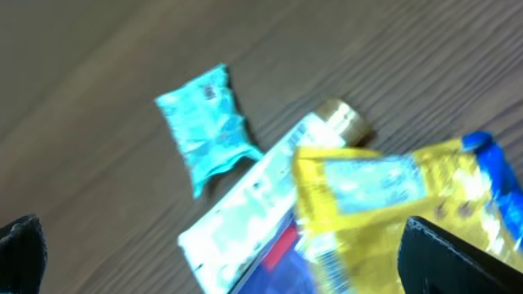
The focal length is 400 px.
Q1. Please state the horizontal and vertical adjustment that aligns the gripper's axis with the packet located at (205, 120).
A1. It's 1.7 centimetres left and 12.8 centimetres down in the gripper's frame.

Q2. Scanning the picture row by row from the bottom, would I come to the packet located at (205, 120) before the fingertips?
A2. No.

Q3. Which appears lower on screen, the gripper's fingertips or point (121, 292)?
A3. Point (121, 292) is lower in the image.

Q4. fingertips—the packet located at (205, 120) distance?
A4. 32.3 centimetres from the fingertips.

